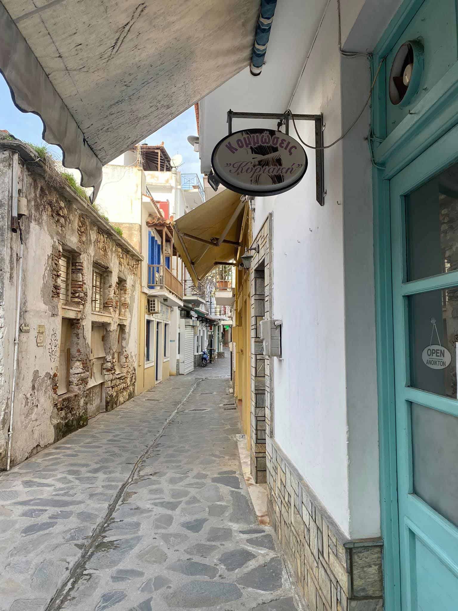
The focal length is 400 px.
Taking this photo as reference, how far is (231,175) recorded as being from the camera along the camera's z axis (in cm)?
240

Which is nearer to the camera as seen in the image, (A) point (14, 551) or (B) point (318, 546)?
(B) point (318, 546)

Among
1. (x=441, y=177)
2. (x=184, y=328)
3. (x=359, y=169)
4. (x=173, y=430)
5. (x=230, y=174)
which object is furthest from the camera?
(x=184, y=328)

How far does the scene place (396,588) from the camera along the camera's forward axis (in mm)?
1841

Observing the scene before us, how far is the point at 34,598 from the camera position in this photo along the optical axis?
2.83 metres

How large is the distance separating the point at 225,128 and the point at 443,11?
9.84 feet

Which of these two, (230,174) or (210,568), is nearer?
(230,174)

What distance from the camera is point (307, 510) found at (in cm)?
256

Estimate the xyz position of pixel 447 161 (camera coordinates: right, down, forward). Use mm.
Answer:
(837, -550, 1539)

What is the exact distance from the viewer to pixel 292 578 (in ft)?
9.86

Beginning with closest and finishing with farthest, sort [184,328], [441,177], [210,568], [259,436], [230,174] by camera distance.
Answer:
[441,177] → [230,174] → [210,568] → [259,436] → [184,328]

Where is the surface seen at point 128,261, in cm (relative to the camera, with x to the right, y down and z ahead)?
(-325, -142, 1293)

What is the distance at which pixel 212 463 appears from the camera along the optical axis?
20.2ft

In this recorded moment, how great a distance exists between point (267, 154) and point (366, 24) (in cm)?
78

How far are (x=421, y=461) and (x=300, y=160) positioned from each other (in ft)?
5.60

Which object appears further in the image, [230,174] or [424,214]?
[230,174]

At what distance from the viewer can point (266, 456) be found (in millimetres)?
4617

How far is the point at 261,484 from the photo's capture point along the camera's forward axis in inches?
201

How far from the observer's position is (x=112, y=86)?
2537 millimetres

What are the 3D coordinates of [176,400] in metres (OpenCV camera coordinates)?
(-1.69, 3.03, 12.84)

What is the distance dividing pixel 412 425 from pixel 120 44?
2.47m

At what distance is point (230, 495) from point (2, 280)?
13.9 ft

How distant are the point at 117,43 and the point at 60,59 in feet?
1.05
